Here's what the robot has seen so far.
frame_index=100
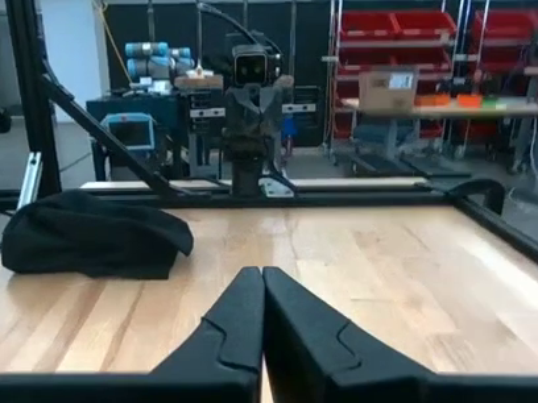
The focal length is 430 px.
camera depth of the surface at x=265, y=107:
55 centimeters.
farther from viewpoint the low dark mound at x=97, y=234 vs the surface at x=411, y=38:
The surface at x=411, y=38.
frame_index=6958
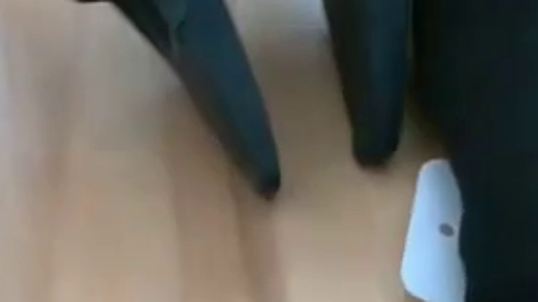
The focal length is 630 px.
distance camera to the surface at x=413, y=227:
12 centimeters.
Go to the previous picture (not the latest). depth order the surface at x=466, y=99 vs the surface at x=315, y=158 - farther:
The surface at x=315, y=158.
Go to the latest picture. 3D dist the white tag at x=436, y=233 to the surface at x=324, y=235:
2 centimeters.
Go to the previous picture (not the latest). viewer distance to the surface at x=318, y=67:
413 centimeters.
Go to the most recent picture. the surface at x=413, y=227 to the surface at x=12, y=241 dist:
8 centimeters.
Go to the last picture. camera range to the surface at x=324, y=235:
12 centimeters.
